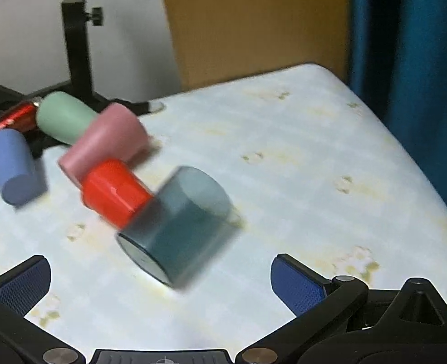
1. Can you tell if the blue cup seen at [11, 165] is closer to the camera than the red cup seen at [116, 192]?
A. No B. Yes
A
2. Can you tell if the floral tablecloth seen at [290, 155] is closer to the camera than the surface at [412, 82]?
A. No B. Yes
B
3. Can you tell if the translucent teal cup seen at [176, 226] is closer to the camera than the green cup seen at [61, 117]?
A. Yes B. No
A
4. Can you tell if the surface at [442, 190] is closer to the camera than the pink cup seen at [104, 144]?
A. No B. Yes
A
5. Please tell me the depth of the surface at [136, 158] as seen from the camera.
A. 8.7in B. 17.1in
B
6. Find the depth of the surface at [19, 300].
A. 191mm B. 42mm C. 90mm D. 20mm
C
